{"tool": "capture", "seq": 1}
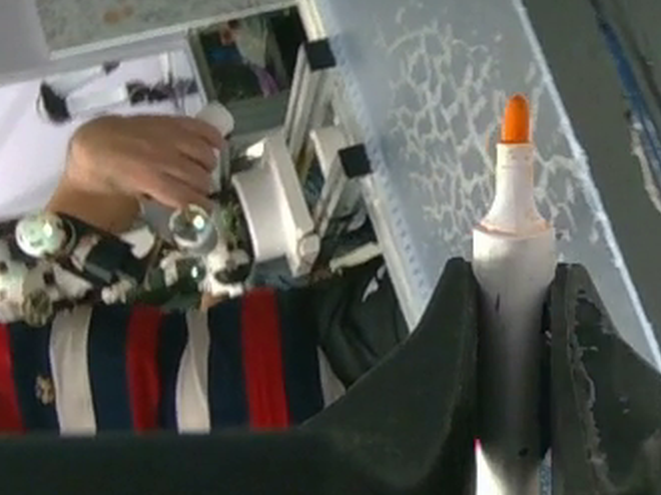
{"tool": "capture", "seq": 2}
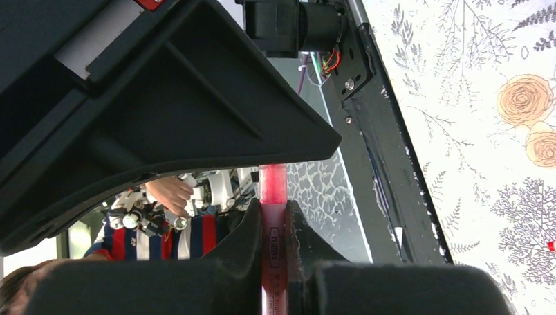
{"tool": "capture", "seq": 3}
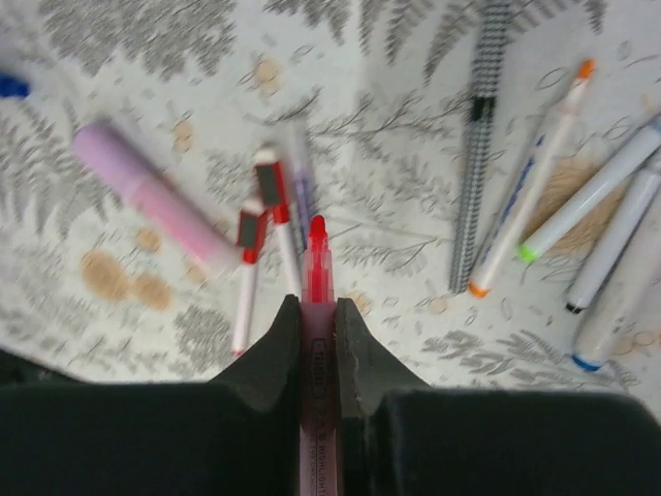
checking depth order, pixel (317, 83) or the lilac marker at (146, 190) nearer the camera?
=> That's pixel (317, 83).
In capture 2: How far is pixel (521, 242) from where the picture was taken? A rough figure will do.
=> Roughly 243 mm from the viewpoint.
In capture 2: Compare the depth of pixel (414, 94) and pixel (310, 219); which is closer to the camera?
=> Closer: pixel (414, 94)
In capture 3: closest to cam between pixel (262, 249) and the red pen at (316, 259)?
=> The red pen at (316, 259), by the look of it.
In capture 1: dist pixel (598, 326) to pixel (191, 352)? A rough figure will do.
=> 1030 mm
